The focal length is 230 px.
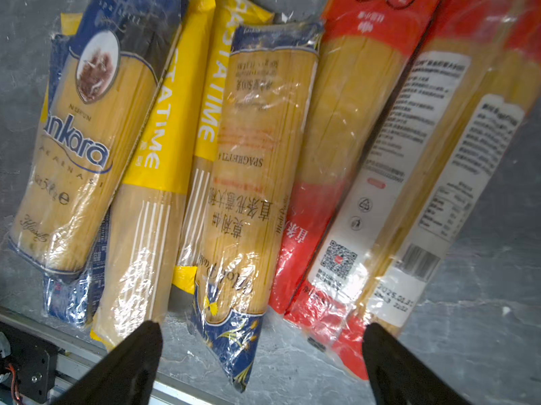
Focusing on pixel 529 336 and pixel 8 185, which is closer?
pixel 529 336

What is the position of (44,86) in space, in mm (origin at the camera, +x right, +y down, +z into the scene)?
(-306, -147, 295)

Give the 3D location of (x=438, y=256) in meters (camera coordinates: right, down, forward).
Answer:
(0.121, 0.036, 0.168)

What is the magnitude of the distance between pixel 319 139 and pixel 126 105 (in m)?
0.155

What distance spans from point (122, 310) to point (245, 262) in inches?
4.40

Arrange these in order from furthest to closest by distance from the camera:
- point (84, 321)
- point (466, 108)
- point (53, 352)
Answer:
1. point (53, 352)
2. point (84, 321)
3. point (466, 108)

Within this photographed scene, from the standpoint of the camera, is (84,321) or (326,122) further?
(84,321)

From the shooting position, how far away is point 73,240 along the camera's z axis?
18.7 cm

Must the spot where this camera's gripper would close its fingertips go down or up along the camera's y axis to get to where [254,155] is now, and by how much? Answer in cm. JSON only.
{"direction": "up", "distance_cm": 8.5}

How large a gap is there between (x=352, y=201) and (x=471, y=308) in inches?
4.93

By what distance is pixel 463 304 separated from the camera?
190 mm

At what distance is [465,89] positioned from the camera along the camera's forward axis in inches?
6.30

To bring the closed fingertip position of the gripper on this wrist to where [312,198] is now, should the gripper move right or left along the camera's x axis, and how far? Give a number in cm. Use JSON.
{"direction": "right", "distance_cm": 3.8}

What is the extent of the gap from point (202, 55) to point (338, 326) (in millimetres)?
242

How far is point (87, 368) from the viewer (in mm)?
280

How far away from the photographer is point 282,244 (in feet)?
0.627

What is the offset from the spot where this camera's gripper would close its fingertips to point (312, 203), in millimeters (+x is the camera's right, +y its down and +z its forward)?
(39, -50, 91)

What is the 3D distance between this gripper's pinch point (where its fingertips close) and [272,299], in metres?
0.110

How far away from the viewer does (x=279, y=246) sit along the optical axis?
0.183 metres

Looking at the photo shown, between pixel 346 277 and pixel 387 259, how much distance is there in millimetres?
34

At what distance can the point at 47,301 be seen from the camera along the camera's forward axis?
8.64 inches

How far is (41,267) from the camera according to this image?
186 mm

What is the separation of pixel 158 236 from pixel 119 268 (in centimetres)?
4.4

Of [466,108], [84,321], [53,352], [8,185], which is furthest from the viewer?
[8,185]

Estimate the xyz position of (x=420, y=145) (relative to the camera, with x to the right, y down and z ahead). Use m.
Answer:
(0.108, -0.039, 0.168)

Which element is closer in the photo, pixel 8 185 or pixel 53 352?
pixel 53 352

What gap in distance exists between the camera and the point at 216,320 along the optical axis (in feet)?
0.604
